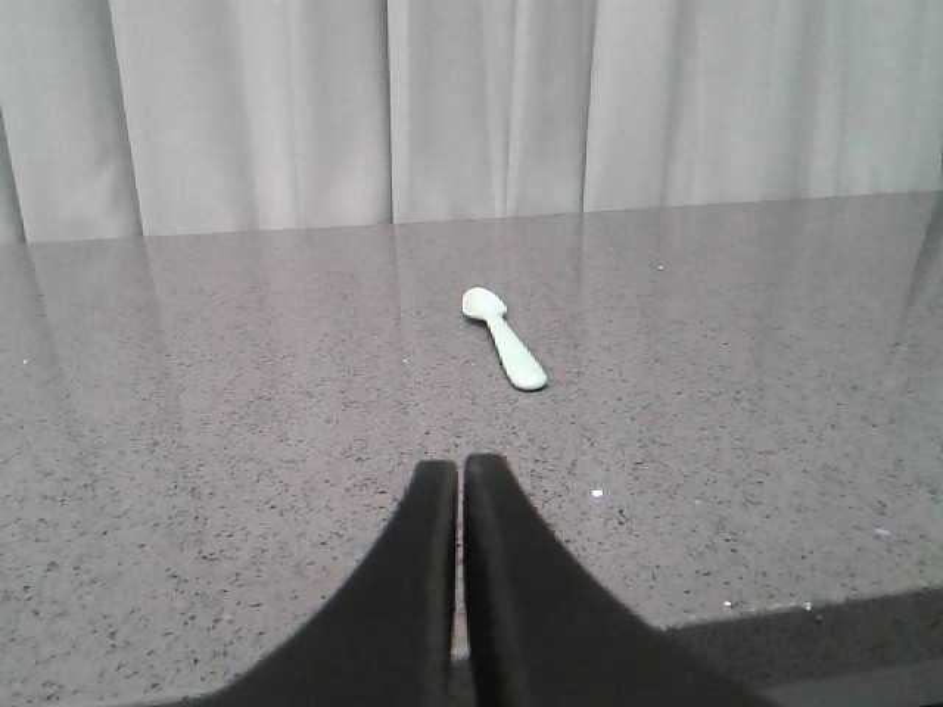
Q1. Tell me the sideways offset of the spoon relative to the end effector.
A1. 26 mm to the right

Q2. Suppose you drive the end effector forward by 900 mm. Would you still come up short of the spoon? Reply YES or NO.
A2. NO

